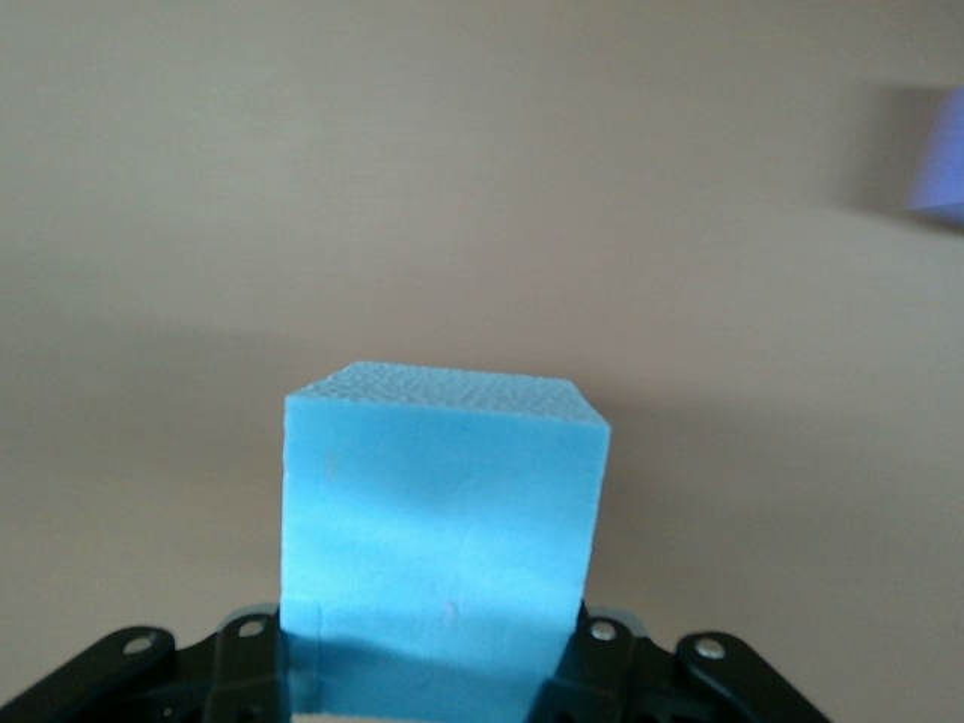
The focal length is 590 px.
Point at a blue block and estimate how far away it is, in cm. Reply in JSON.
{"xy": [440, 505], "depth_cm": 10.7}
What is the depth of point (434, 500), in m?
0.107
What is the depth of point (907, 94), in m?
0.290
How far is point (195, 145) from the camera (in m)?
0.289
